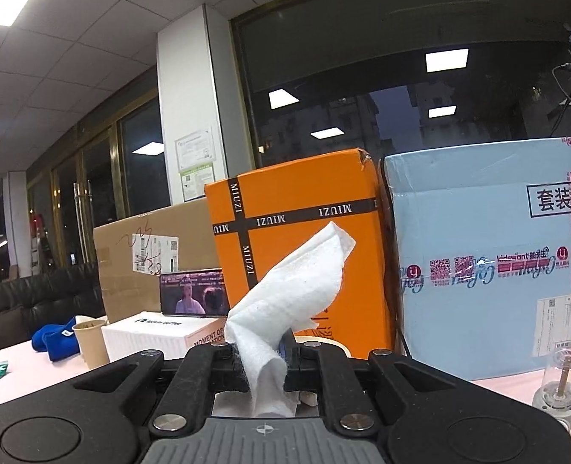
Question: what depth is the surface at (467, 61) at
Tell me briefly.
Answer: 230.9 centimetres, roughly.

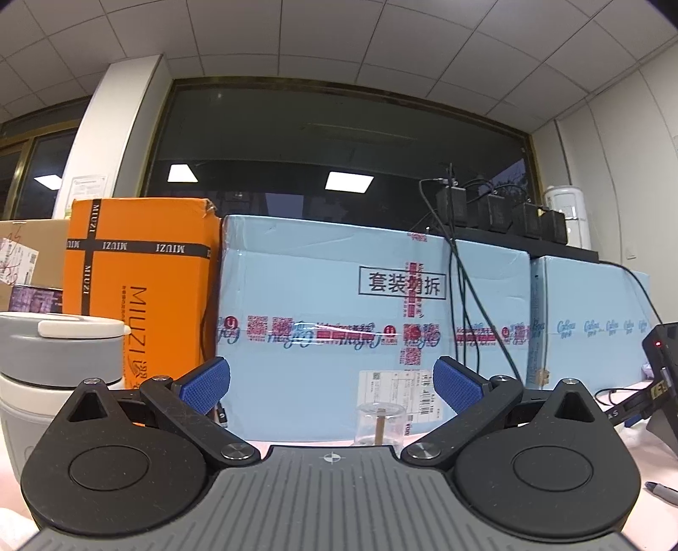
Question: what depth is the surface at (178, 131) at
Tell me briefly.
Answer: 212.3 centimetres, roughly.

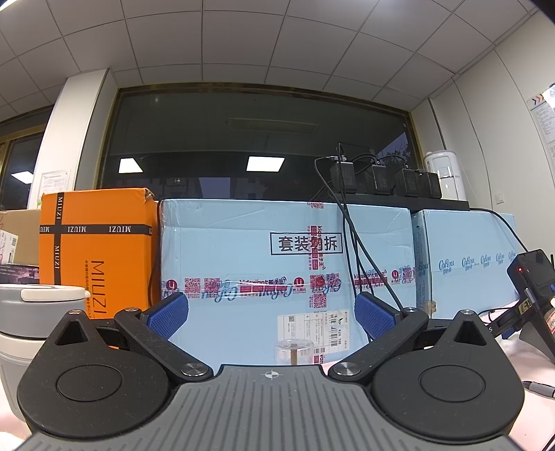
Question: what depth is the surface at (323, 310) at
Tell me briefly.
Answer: 41.2 centimetres, roughly.

